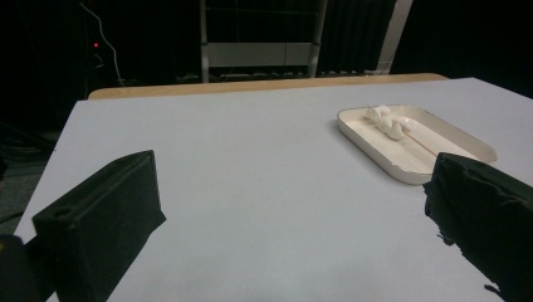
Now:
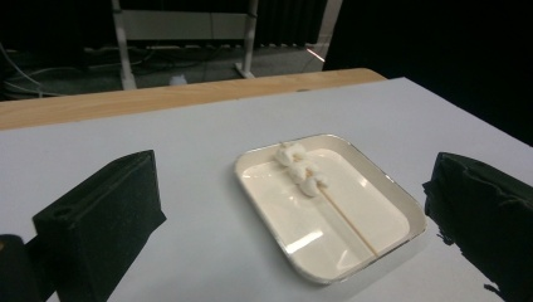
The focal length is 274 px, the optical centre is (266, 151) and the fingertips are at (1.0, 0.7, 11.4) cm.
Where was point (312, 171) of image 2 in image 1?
[397, 121]
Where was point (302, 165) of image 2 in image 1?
[388, 118]
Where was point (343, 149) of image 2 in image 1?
[419, 115]
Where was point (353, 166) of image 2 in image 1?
[429, 128]
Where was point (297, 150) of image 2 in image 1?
[383, 109]
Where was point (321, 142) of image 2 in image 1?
[400, 112]
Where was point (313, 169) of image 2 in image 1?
[397, 120]
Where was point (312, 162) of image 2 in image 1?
[396, 116]
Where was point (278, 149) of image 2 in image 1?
[368, 110]
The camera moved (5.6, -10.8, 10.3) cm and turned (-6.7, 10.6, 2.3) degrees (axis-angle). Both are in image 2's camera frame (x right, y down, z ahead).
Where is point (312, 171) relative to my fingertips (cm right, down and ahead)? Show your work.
Same point in image 1: (397, 121)
Lens distortion: small
With the camera's turn undone = (397, 121) rotated by (6.7, -10.6, -2.3) degrees = (339, 87)
Shift in y = 87 − 171 = -84 px
Pixels from centre = 87 − 151 = -64 px
Depth = (focal length × move down − pixels from centre × move ahead) ÷ shift = (274 × (-10.8) − (-64) × 10.3) ÷ (-84) = (-2959.2 − (-659.2)) ÷ (-84) = -2300 ÷ (-84) = 27.4 cm
Right of the camera = (x − centre x) × depth ÷ focal length = (312 − 266) × 27.4 ÷ 274 = 4.6 cm
Down from the camera = (y − centre y) × depth ÷ focal length = (171 − 151) × 27.4 ÷ 274 = 2.0 cm
From the fingertips = (right, down, depth) − fingertips = (4.6, 2.0, 27.4) − (1.0, 0.7, 11.4) = (3.6, 1.3, 16.0) cm
Between the fingers? no
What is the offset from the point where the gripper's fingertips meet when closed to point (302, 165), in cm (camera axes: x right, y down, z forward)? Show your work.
Same point in image 1: (388, 118)
Lens distortion: small
With the camera's turn undone = (388, 118) rotated by (6.7, -10.6, -2.3) degrees = (331, 84)
Shift in y = 84 − 165 = -81 px
Pixels from centre = 84 − 151 = -67 px
Depth = (focal length × move down − pixels from centre × move ahead) ÷ shift = (274 × (-10.8) − (-67) × 10.3) ÷ (-81) = (-2959.2 − (-690.1)) ÷ (-81) = -2269.1 ÷ (-81) = 28.0 cm
Right of the camera = (x − centre x) × depth ÷ focal length = (302 − 266) × 28.0 ÷ 274 = 3.7 cm
Down from the camera = (y − centre y) × depth ÷ focal length = (165 − 151) × 28.0 ÷ 274 = 1.4 cm
From the fingertips = (right, down, depth) − fingertips = (3.7, 1.4, 28.0) − (1.0, 0.7, 11.4) = (2.7, 0.7, 16.6) cm
Between the fingers? no
